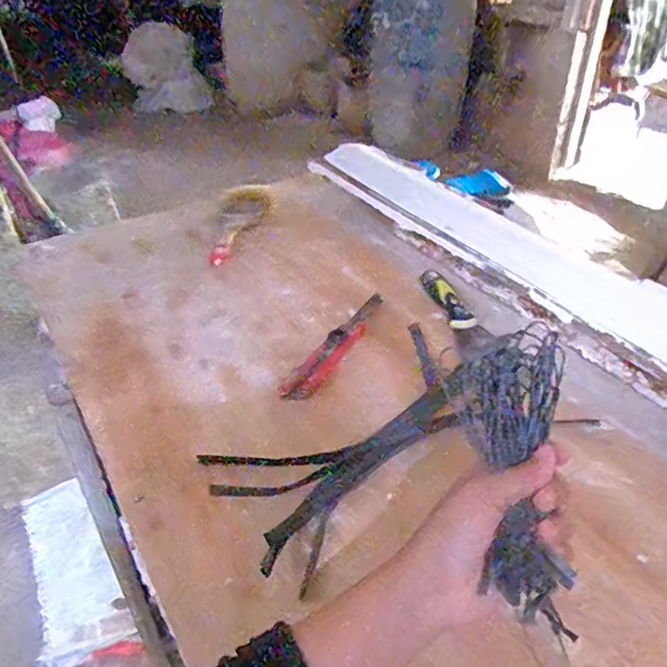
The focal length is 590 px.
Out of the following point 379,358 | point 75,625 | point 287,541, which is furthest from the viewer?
point 75,625

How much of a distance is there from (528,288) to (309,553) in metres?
0.364

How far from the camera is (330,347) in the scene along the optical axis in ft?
2.017

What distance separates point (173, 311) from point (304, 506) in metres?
0.311

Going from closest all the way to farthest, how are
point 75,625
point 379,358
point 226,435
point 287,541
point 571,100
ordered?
point 287,541 → point 226,435 → point 379,358 → point 75,625 → point 571,100

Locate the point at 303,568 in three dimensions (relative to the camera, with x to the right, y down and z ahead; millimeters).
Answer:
(-22, 173, 435)

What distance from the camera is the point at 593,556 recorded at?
43.2cm

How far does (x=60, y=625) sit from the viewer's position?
1192mm

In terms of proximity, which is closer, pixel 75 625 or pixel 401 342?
pixel 401 342

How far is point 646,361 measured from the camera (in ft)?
1.785

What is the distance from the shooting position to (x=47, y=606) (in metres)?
1.225

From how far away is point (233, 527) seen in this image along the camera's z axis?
45.6cm

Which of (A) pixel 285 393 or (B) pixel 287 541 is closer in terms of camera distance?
(B) pixel 287 541

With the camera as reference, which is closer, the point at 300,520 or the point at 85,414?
the point at 300,520

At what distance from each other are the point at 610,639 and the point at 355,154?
2.289 ft

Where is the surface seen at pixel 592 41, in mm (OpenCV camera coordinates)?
(1062, -1200, 2418)

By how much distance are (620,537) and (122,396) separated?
1.475 feet

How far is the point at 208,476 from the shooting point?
49.2cm

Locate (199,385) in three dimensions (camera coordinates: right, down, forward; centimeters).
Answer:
(-13.3, 5.1, 58.0)

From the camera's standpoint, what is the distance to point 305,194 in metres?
0.914

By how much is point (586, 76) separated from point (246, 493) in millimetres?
2605

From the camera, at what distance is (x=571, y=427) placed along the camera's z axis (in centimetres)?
53.4

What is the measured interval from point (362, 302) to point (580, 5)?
7.711 ft
